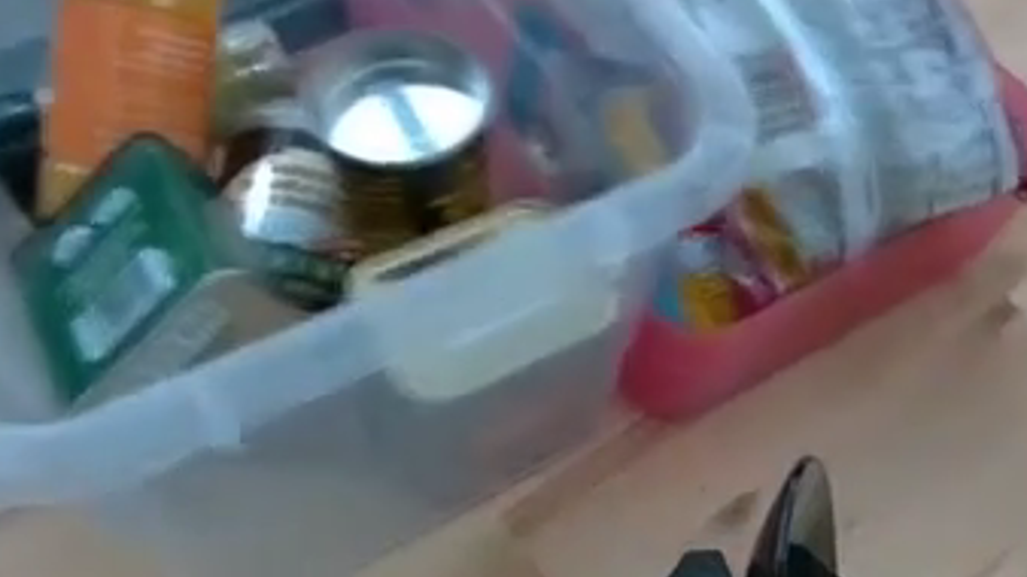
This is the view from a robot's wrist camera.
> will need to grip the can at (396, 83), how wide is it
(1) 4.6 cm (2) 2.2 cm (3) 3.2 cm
(1)
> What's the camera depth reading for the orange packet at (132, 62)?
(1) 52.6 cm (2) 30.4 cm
(2)
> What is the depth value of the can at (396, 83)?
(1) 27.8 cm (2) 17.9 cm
(1)
